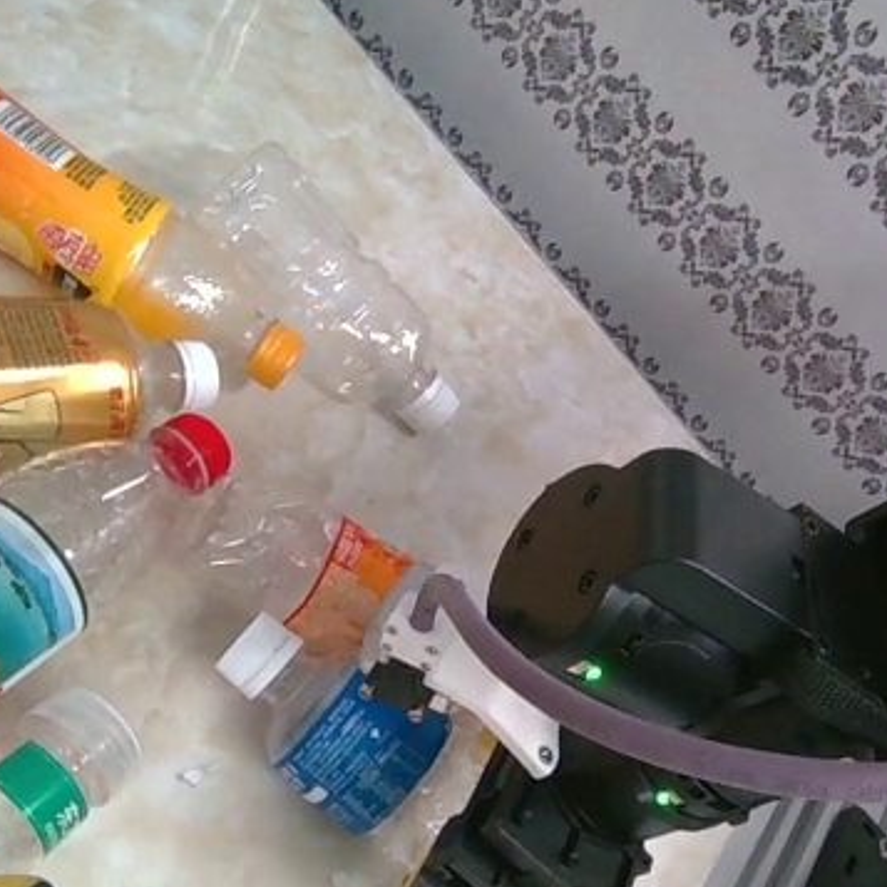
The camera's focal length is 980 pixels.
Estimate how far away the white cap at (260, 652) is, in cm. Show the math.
Physical span ≈ 3.1 cm
Edge pixels: (232, 684), (284, 627)
Span in the image = √((284 - 232)² + (684 - 627)²) = 77 px
Depth = focal length · physical span / span in the image = 980 · 3.1 / 77 = 39.5 cm
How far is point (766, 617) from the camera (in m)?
0.23
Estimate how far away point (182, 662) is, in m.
0.41
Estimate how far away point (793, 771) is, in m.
0.19
